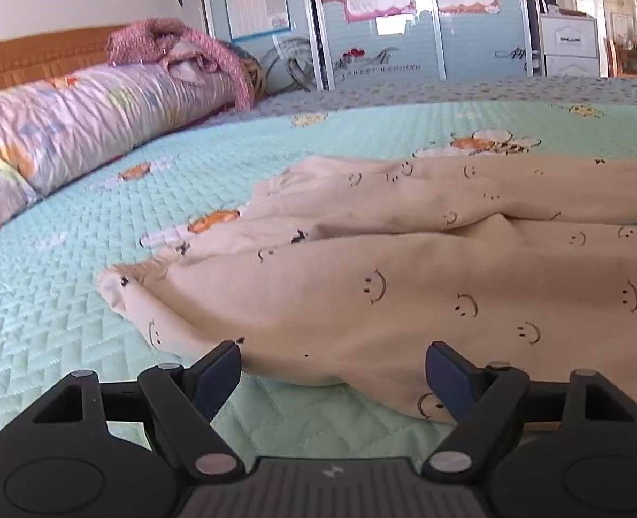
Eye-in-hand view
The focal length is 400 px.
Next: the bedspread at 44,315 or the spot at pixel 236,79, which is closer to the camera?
The bedspread at 44,315 is closest.

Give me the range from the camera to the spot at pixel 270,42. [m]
The camera is 2.228m from the spot at pixel 270,42.

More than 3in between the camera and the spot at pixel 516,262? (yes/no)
Yes.

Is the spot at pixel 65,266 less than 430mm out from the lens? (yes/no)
Yes.

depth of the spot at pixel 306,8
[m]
It's 2.070m away.

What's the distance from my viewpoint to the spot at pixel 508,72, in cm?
Its depth is about 198.0cm.

